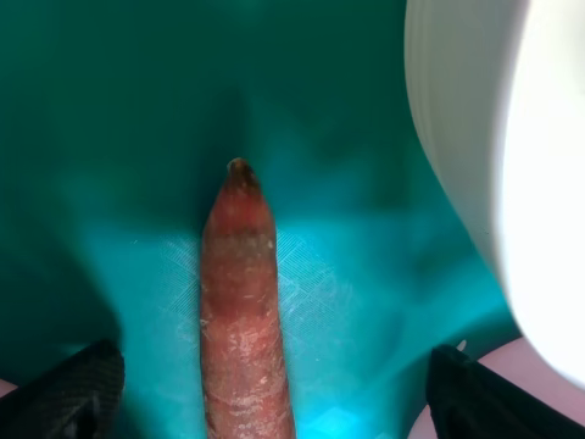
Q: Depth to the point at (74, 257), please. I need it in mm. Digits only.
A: 86
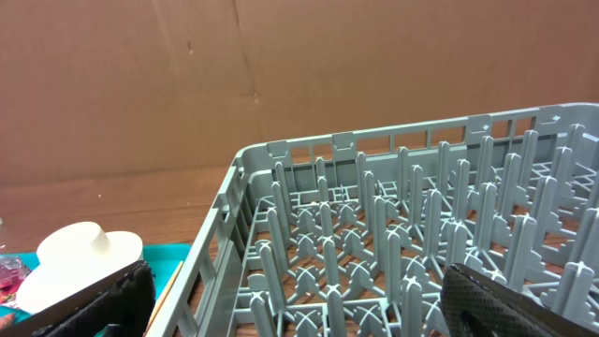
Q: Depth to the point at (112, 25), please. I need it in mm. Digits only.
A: 545
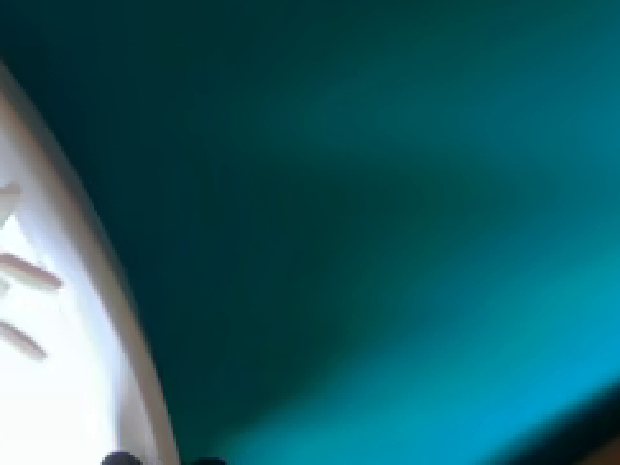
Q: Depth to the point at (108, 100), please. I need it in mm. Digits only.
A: 82
